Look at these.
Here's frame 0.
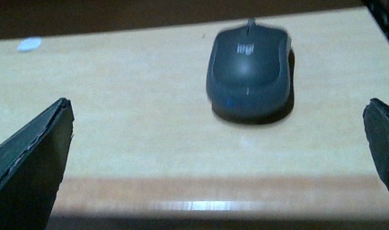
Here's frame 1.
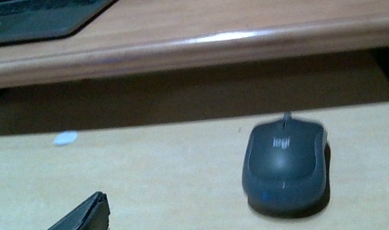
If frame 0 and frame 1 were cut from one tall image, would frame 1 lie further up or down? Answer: up
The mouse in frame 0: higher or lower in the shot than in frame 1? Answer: higher
